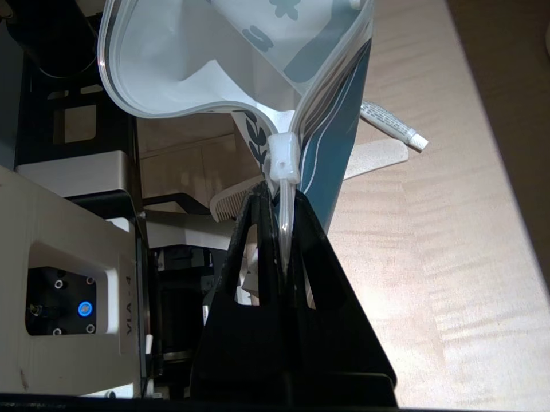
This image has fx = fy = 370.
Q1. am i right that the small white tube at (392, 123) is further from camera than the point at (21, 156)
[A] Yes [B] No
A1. B

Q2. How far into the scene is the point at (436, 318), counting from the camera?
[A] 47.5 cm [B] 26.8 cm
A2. B

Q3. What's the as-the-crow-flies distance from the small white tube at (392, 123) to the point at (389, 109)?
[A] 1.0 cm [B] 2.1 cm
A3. B

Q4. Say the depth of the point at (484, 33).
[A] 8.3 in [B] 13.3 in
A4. B

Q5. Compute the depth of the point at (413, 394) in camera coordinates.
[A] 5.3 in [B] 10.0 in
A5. B

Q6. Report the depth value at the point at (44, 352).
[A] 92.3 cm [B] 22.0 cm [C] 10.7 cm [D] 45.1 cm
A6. B

